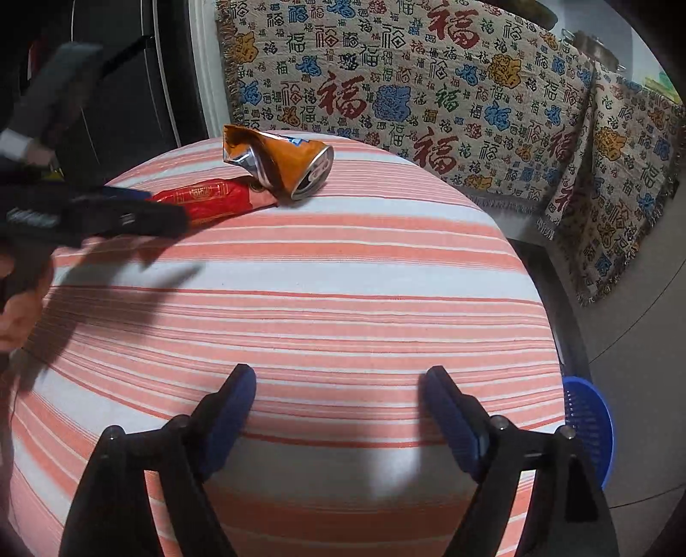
1. Give the pixel coordinates of the patterned blanket. Answer "NOT_FOUND" if you can't see it.
(429, 86)
2. Please tell me the depth of pixel (193, 351) as seen from the camera.
~12.5 centimeters.
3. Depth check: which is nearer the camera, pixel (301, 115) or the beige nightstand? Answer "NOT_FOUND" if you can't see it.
NOT_FOUND
4. When you look at this picture and think about how far things are from the camera, which would you say is nearer, pixel (539, 174) or pixel (256, 300)?
Pixel (256, 300).
5. The can — depth? Answer "NOT_FOUND" if you can't see it.
~17.3 centimeters.
